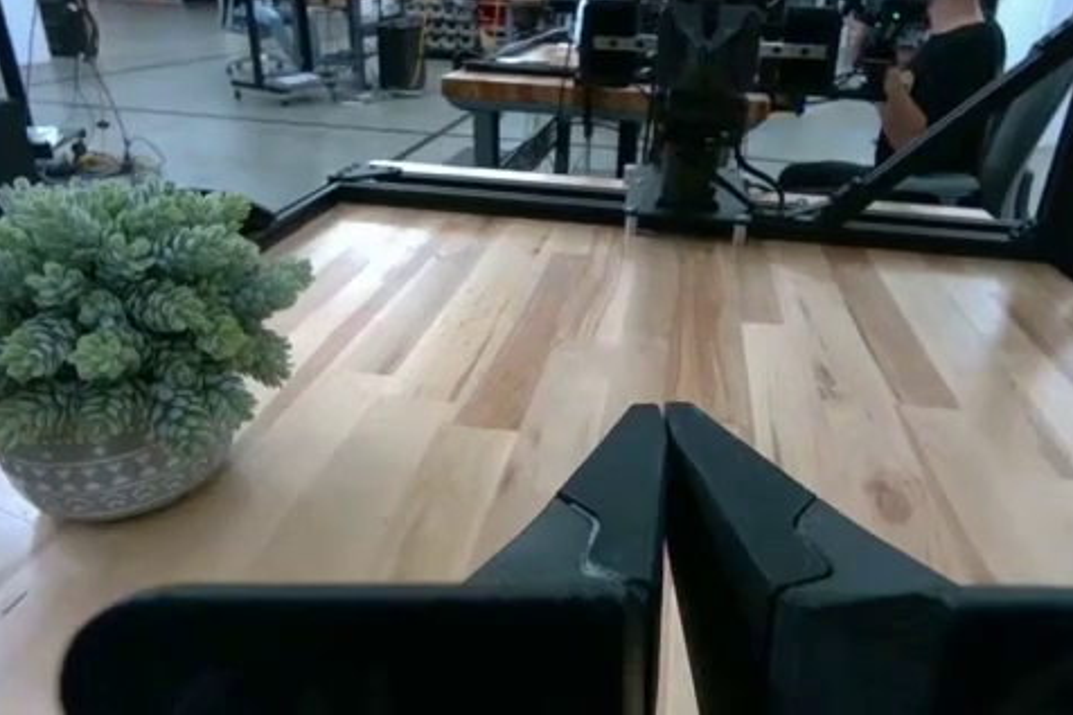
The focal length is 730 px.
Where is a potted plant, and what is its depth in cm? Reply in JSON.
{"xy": [80, 334], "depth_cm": 27.4}
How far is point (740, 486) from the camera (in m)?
0.08
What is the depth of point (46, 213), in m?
0.29
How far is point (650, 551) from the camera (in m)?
0.07
